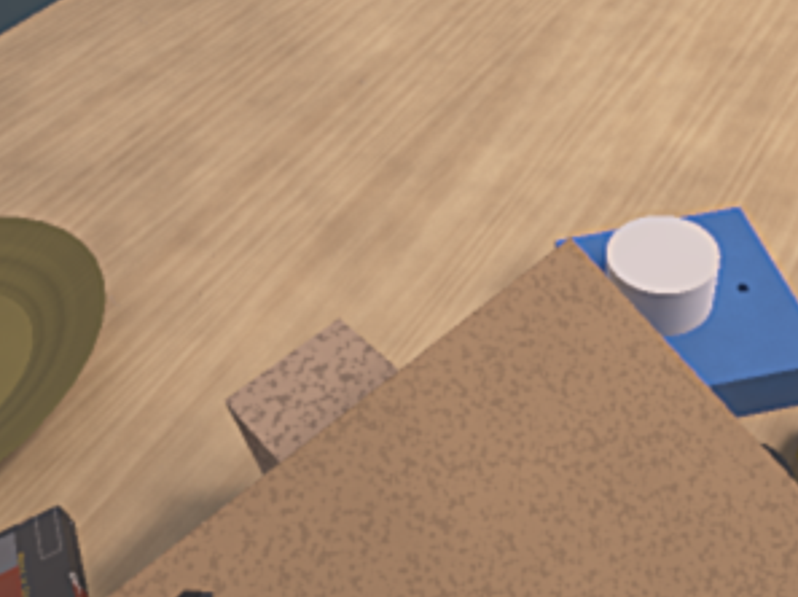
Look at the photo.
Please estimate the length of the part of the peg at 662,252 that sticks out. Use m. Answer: 0.026
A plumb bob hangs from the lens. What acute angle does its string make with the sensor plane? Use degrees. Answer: 47
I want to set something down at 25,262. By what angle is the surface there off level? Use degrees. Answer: 21
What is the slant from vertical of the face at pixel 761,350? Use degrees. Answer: 90
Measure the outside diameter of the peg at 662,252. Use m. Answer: 0.044
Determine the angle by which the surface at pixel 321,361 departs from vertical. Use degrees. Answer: 90
